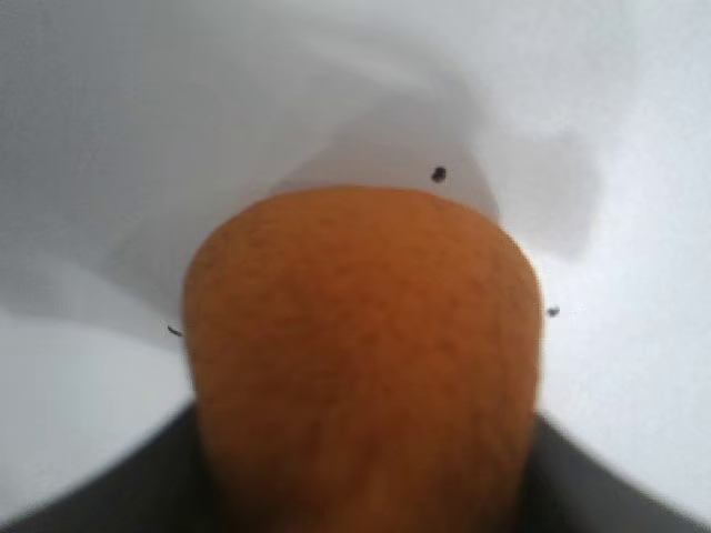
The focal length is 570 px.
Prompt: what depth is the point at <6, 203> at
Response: 13.0 cm

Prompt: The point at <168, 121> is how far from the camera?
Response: 12.1 cm

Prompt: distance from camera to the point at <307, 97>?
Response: 11.8 cm

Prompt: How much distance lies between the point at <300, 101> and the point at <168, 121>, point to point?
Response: 2.8 cm

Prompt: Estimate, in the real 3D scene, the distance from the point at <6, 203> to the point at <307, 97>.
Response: 7.3 cm

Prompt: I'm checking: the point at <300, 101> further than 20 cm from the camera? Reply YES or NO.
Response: NO

